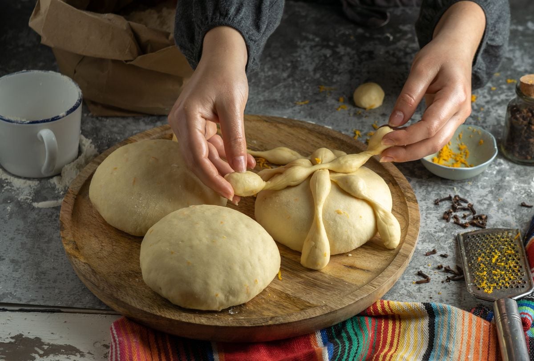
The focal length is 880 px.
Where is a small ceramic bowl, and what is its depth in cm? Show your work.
Position in the image: (475, 154)
Edges: (433, 173), (494, 137)
Size in pixels = √((494 - 433)² + (173 - 137)²) = 71 px
Physical size ≈ 8.3 cm
Depth = focal length · physical size / size in pixels = 880 · 8.3 / 71 = 102.9 cm
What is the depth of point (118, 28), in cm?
101.6
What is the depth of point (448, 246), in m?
0.926
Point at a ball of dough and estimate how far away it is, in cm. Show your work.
Position in the image: (208, 257)
Edges: (140, 256), (279, 259)
Size in pixels = √((279 - 140)² + (259 - 256)²) = 139 px
Physical size ≈ 12.5 cm
Depth = focal length · physical size / size in pixels = 880 · 12.5 / 139 = 79.1 cm
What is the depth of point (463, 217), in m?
0.961
